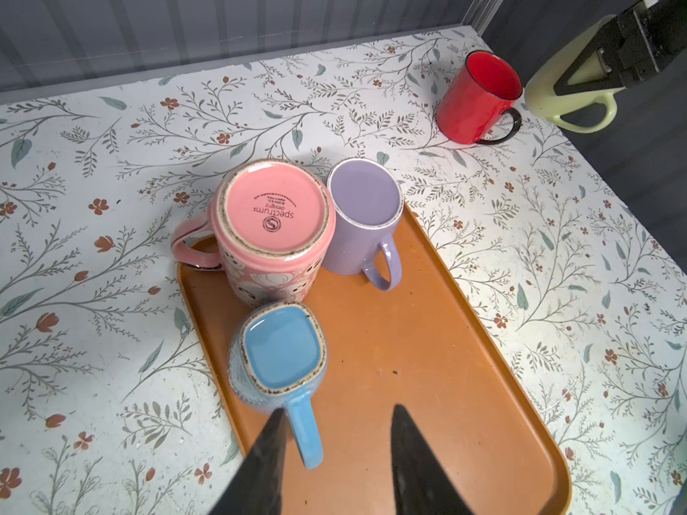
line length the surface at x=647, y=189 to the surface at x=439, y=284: 47cm
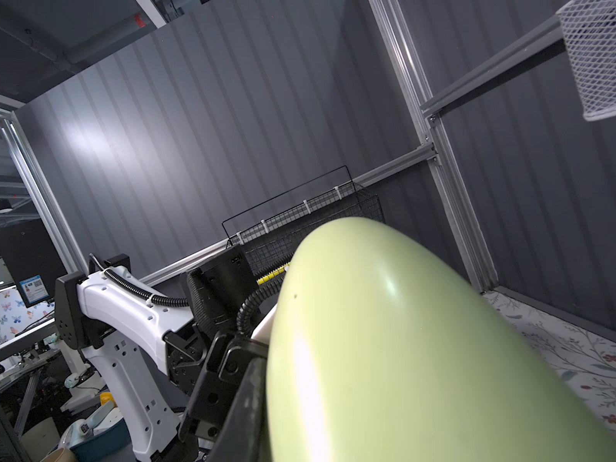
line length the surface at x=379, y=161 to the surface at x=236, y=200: 40cm
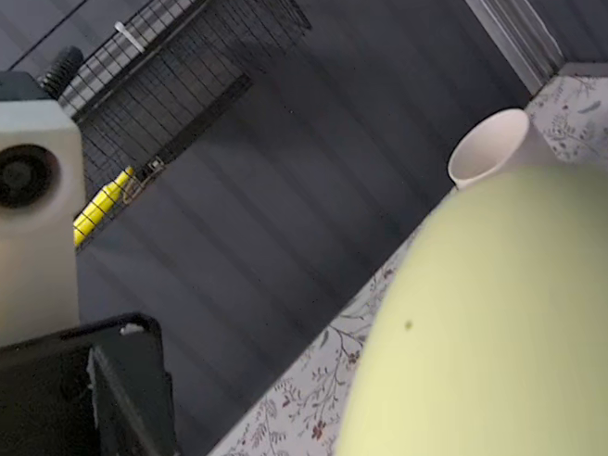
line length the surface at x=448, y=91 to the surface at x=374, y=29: 13cm
